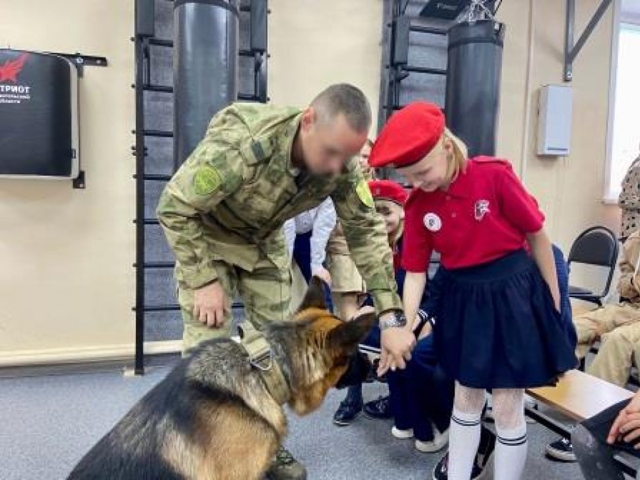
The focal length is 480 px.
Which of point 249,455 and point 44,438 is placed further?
point 44,438

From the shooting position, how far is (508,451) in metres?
1.47

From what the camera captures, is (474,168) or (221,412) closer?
(221,412)

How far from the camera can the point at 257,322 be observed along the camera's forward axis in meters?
1.75

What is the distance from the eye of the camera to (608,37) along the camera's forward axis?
160 inches

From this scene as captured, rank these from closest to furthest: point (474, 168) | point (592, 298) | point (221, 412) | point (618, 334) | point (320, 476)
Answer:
point (221, 412), point (474, 168), point (320, 476), point (618, 334), point (592, 298)

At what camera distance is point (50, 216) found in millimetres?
3058

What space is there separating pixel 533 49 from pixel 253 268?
3396 millimetres

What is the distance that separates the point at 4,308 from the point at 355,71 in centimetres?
286

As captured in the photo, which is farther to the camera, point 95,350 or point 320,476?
point 95,350

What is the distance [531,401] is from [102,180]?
2.83 meters

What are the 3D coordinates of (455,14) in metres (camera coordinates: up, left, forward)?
(1.66, -1.00, 3.55)

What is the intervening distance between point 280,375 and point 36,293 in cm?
256

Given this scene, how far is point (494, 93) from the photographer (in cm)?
324

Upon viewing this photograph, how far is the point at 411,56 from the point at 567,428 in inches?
108

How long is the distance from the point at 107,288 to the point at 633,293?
3.18 metres

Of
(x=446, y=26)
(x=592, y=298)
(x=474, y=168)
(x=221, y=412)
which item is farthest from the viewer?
(x=446, y=26)

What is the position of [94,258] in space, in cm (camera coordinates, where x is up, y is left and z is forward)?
(-12, 148, 316)

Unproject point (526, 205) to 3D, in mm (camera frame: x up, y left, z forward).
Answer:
(95, -573, 1338)

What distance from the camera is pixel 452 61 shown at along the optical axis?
3281 mm

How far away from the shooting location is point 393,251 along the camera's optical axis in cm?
229

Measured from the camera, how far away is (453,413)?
5.29ft

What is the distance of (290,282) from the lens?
1.81 metres
